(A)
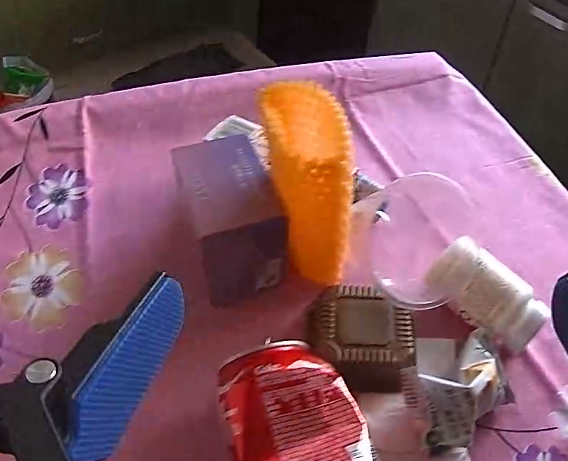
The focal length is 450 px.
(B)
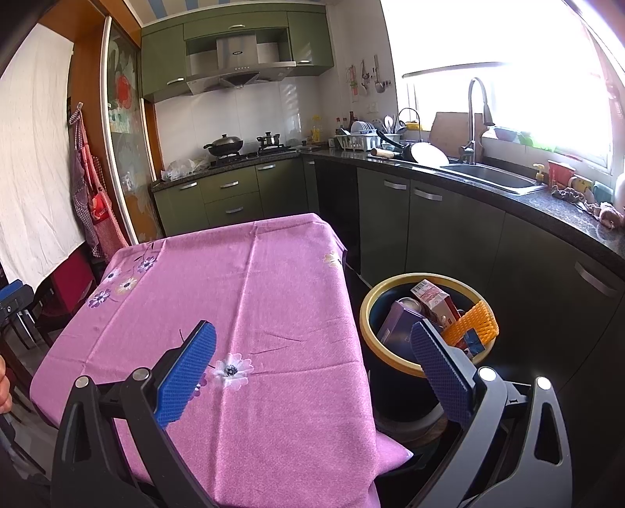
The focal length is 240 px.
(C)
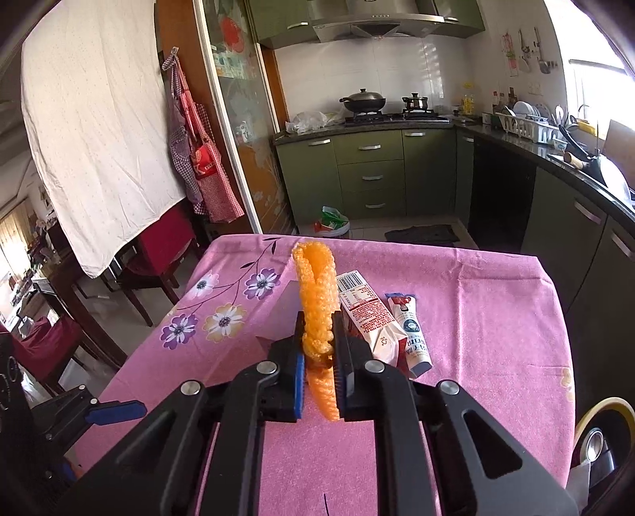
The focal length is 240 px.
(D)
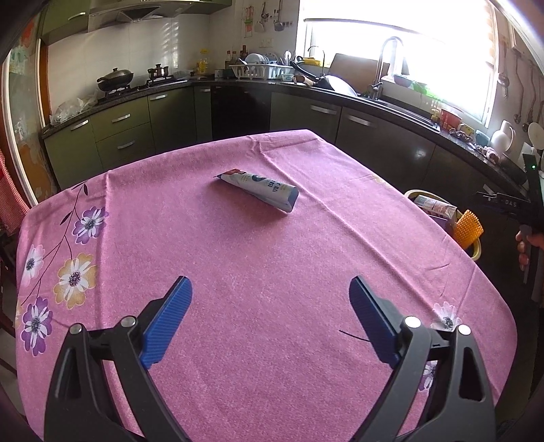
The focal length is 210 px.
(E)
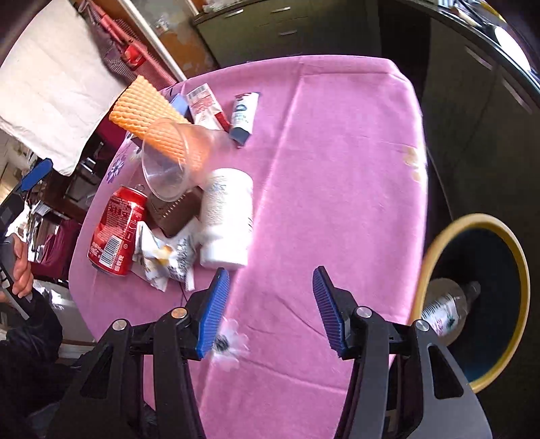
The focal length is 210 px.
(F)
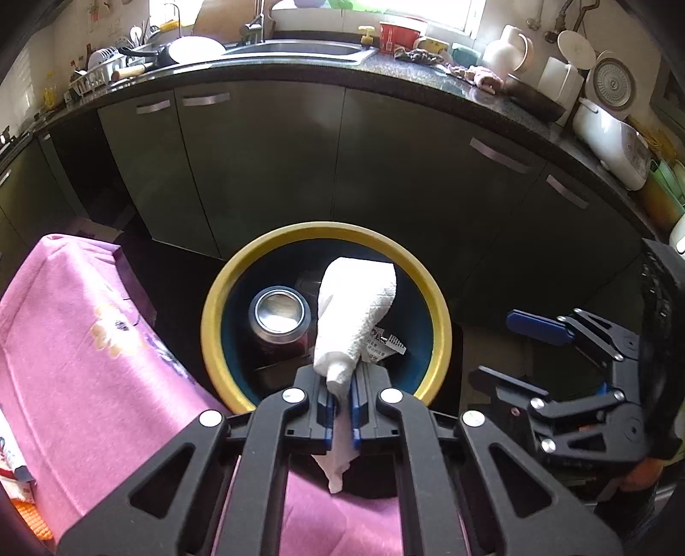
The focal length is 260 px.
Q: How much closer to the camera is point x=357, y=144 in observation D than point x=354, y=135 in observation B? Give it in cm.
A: 69.4 cm
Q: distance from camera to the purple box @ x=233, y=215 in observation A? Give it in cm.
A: approximately 24.8 cm
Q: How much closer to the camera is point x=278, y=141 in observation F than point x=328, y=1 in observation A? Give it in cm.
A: 74.2 cm
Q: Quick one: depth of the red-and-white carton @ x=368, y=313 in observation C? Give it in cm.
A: approximately 22.6 cm
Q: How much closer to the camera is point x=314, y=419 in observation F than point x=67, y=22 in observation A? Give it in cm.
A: 135.3 cm
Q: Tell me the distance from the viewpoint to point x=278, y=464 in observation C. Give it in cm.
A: approximately 16.1 cm
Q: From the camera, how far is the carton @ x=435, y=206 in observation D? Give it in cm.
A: approximately 34.9 cm
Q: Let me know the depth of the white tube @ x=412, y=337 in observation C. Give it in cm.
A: approximately 21.7 cm
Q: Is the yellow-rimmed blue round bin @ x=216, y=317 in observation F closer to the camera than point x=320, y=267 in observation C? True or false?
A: false
